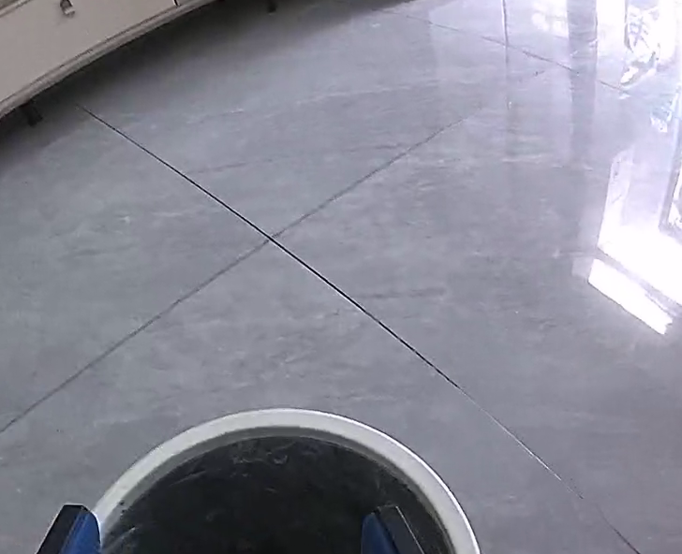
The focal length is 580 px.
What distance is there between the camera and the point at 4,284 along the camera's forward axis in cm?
94.7

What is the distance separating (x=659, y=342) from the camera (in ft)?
2.220

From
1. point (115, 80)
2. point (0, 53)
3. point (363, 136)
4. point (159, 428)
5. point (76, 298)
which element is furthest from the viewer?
point (115, 80)

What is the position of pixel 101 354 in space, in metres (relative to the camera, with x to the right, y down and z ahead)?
(-0.347, 0.108, 0.783)

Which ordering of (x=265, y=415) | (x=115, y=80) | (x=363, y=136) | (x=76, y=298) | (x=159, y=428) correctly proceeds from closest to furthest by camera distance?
1. (x=265, y=415)
2. (x=159, y=428)
3. (x=76, y=298)
4. (x=363, y=136)
5. (x=115, y=80)

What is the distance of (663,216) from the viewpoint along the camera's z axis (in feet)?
2.748

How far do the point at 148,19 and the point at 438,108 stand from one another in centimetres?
85.7

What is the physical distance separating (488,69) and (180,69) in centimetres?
80.5

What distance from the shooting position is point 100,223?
1019 mm

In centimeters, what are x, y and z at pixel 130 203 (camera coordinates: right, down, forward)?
(-39.3, -14.8, 104.4)

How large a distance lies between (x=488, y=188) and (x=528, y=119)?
0.251m

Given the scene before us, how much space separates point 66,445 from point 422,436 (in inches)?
18.05

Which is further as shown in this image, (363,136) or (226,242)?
(363,136)

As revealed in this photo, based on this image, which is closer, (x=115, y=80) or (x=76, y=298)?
(x=76, y=298)

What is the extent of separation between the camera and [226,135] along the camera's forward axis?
115.8 cm

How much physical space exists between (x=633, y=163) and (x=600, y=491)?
629 mm

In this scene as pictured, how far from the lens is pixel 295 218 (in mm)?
929

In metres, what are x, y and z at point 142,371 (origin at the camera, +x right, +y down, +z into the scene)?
(-0.270, 0.126, 0.749)

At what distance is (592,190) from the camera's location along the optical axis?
0.895 m

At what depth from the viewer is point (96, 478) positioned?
2.087ft

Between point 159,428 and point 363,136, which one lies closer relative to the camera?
point 159,428

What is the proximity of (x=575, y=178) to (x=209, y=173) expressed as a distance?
66.2cm

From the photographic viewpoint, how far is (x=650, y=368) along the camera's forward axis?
2.141 ft
